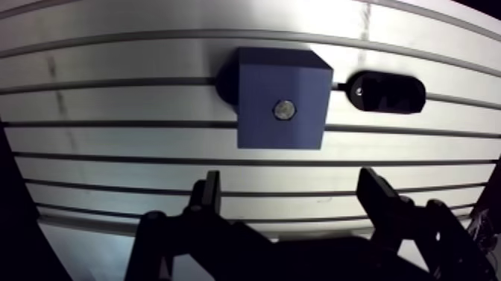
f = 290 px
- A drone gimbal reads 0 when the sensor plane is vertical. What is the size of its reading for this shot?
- 59°
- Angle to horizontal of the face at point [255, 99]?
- 0°
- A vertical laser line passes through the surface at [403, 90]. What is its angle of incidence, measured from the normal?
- 72°
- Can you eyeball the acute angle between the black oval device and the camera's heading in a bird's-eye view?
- 89°
